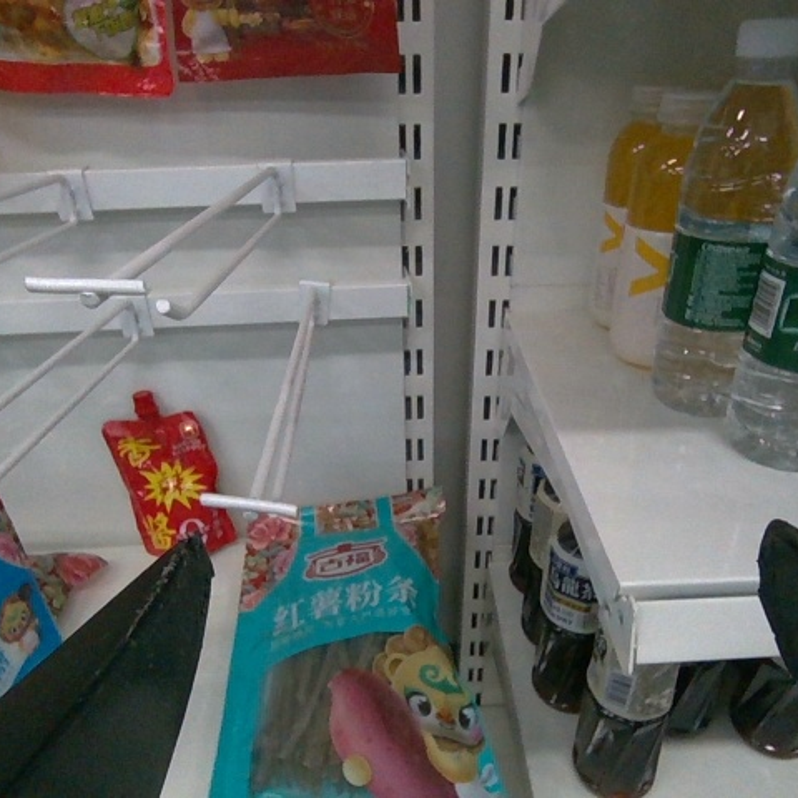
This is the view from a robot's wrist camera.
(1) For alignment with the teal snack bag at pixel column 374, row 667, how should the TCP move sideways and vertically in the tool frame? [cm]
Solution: Just 4.0 cm to the left and 33.4 cm down.
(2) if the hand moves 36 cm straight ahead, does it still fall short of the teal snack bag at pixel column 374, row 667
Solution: no
